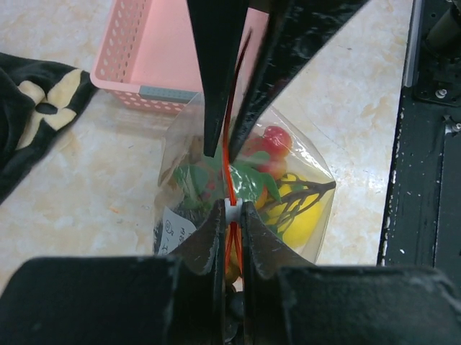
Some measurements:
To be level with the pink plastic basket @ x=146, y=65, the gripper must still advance 322 mm.
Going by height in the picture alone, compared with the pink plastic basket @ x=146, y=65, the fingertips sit lower.
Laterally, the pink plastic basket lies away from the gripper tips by 139 mm to the left.
